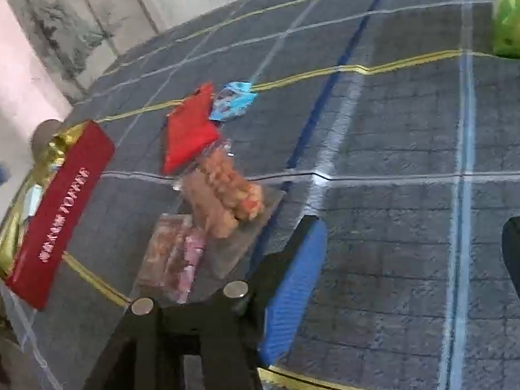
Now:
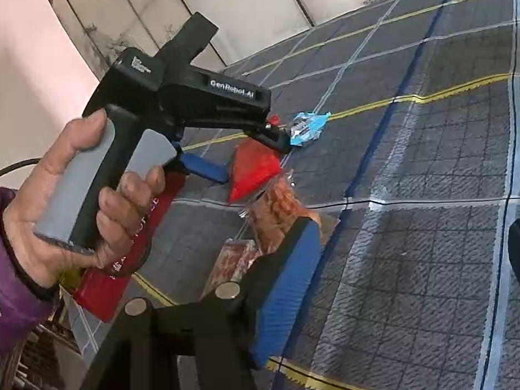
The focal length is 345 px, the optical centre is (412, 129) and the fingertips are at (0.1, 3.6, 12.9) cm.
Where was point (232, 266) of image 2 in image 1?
[169, 244]
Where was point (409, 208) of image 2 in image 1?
[357, 185]
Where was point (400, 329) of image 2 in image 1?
[353, 312]
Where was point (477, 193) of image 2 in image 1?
[429, 168]
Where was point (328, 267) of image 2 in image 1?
[270, 244]
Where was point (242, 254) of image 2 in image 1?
[179, 230]
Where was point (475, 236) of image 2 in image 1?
[430, 215]
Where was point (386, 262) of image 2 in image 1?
[335, 241]
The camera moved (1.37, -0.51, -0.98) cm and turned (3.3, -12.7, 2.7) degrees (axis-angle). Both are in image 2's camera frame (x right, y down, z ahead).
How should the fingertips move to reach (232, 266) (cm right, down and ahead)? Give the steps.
Same point in image 1: (169, 244)
Lens distortion: too large to triangulate
Depth ≈ 18.2 cm
Right of the camera ≈ -11.3 cm
Down from the camera ≈ 8.6 cm
From the fingertips = (right, down, depth) - fingertips = (-11.3, 8.6, 18.2) - (0.1, 3.6, 12.9) = (-11.4, 5.0, 5.3) cm
Between the fingers? no
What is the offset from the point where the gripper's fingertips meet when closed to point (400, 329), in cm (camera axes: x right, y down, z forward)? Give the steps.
Same point in image 1: (353, 312)
Lens distortion: too large to triangulate
Depth ≈ 13.8 cm
Right of the camera ≈ -0.5 cm
Down from the camera ≈ 9.2 cm
From the fingertips = (right, down, depth) - fingertips = (-0.5, 9.2, 13.8) - (0.1, 3.6, 12.9) = (-0.6, 5.6, 0.9) cm
Between the fingers? no
